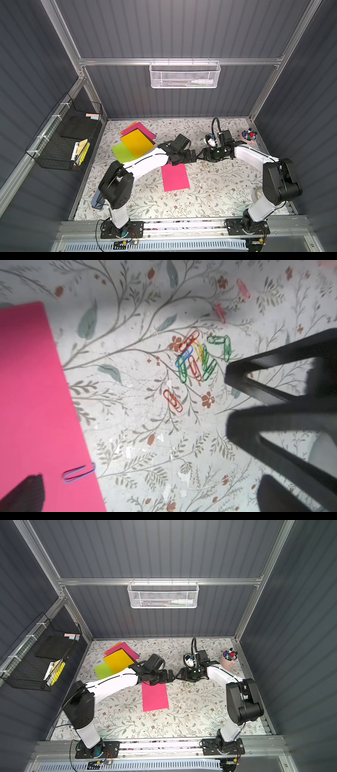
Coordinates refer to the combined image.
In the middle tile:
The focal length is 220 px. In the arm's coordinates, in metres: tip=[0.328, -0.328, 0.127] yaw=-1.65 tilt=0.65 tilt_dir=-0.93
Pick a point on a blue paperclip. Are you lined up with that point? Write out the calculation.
Blue paperclip: pixel (79, 473)
Going straight down, the gripper lands at: (84, 417)
Gap right in the image ≈ -0.005 m
Gap up in the image ≈ -0.046 m
Image right, in the arm's axes = (cos(yaw), sin(yaw)) = (cos(-1.65), sin(-1.65)) = (-0.079, -0.997)
Image up, in the arm's axes = (-sin(yaw), cos(yaw)) = (0.997, -0.079)
Move = gap right × image right + gap up × image up = -0.005 × (-0.079, -0.997) + (-0.046) × (0.997, -0.079) = (-0.045, 0.009) m
Goal = tip + move = (0.328, -0.328) + (-0.045, 0.009) = (0.283, -0.319) m
Length of the move = √((-0.045)² + 0.009²) = 0.046 m
Lined up (within 0.02 m)? 0.046 ≥ 0.02, so no
